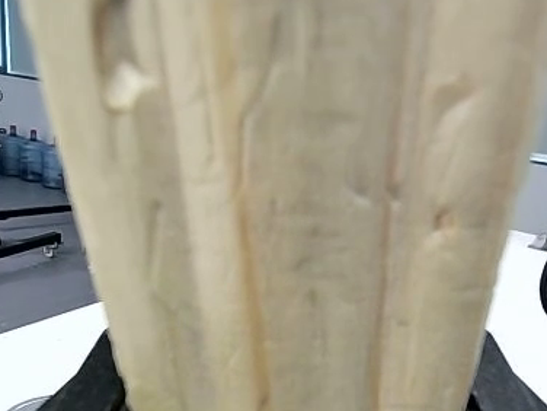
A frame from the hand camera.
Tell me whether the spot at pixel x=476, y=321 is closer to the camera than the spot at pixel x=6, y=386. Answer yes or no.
Yes

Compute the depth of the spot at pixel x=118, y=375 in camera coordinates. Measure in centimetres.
Approximately 6.3 centimeters

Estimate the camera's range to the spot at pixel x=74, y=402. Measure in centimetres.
Approximately 5.9 centimeters

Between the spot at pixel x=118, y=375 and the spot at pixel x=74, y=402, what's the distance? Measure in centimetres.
Approximately 0.6 centimeters

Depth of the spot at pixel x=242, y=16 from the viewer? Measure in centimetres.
Approximately 4.3 centimeters

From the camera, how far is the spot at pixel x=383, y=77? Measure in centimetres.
Approximately 4.4 centimeters

